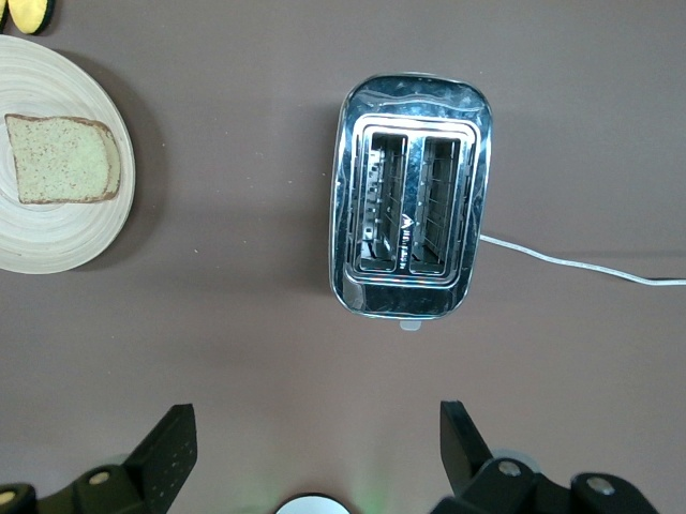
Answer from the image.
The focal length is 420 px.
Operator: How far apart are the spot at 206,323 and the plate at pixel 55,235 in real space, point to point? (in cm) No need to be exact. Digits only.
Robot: 24
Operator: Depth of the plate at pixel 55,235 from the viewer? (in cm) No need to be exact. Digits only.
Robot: 58
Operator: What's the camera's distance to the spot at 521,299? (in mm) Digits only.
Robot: 629
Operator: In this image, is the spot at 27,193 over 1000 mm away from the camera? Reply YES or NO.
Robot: NO
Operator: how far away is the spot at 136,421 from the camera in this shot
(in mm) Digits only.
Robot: 669
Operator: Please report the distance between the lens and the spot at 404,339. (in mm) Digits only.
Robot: 643
